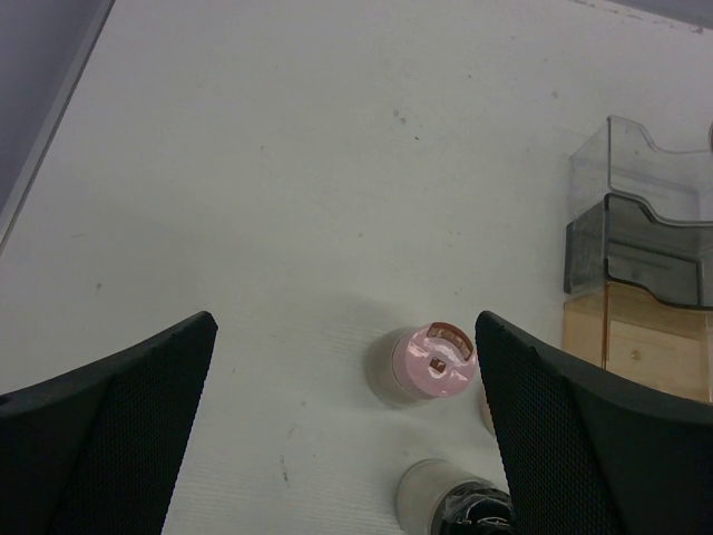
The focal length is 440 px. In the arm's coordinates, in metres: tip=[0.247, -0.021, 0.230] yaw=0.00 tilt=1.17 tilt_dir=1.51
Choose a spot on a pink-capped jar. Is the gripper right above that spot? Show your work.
Pink-capped jar: at (419, 365)
Going straight down, the gripper lands at: (313, 387)
Gap right in the picture ≈ 0.060 m
Gap up in the picture ≈ 0.007 m
Picture right, in the arm's axes = (cos(yaw), sin(yaw)) = (cos(0.00), sin(0.00)) = (1.000, 0.000)
Picture up, in the arm's axes = (-sin(yaw), cos(yaw)) = (0.000, 1.000)
Move = gap right · picture right + gap up · picture up = 0.060 · (1.000, 0.000) + 0.007 · (0.000, 1.000) = (0.060, 0.007) m
New position = tip + move = (0.247, -0.021) + (0.060, 0.007) = (0.307, -0.014) m
Length of the move = √(0.060² + 0.007²) = 0.060 m
Lined up (within 0.02 m)? 0.060 ≥ 0.02, so no
